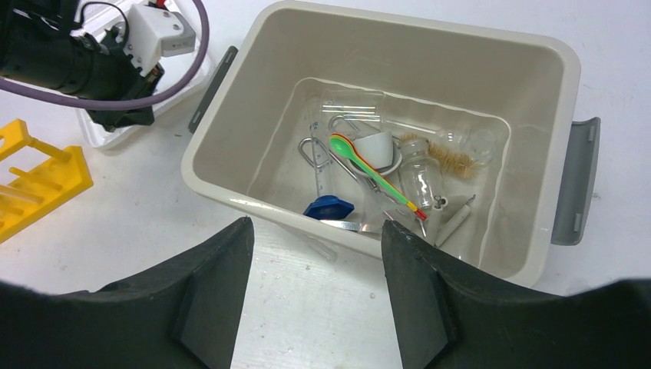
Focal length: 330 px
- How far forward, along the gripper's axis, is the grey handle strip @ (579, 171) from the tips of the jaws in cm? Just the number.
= 8.4
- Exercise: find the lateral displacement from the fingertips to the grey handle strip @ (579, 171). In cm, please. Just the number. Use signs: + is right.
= 19.6
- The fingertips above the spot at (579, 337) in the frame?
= yes
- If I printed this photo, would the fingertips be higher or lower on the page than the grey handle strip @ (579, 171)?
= lower
